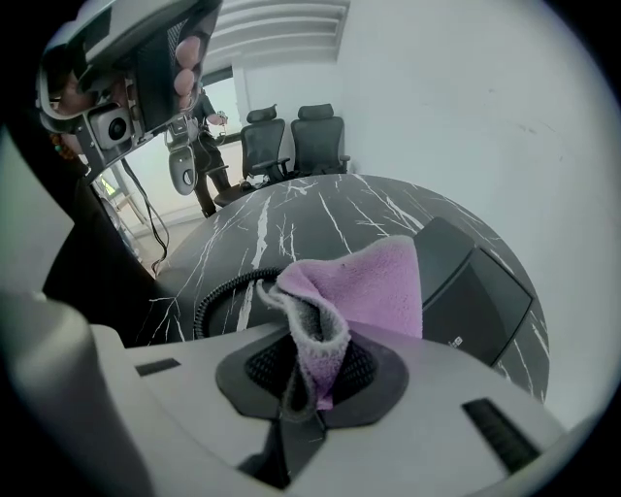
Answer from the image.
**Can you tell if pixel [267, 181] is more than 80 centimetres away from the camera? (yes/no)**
yes

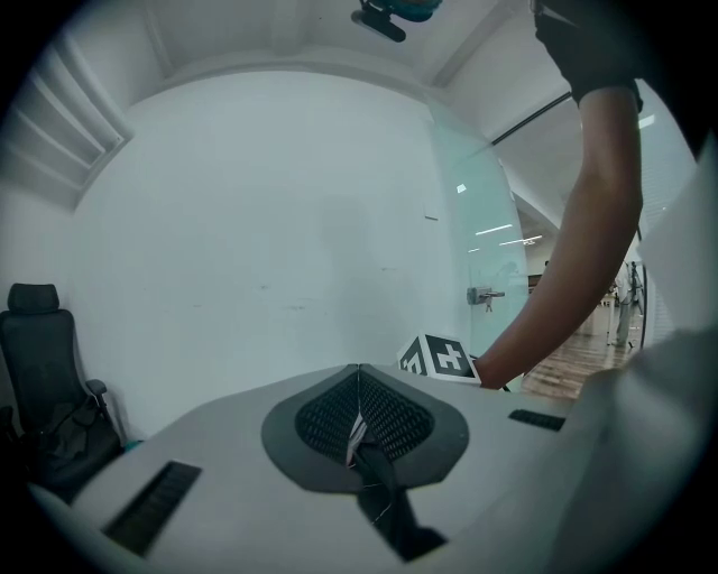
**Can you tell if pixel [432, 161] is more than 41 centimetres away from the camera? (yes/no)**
yes

